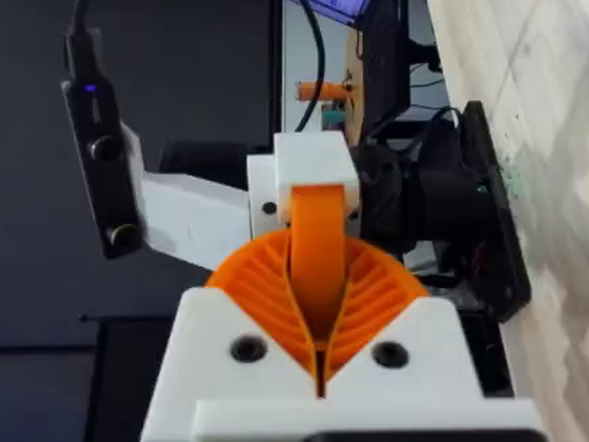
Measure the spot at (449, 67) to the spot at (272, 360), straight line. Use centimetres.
44.3
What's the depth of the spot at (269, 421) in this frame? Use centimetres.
8.6
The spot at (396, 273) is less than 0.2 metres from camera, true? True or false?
true
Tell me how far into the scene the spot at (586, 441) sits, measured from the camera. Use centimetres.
27.7
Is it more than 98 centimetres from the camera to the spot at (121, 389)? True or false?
true
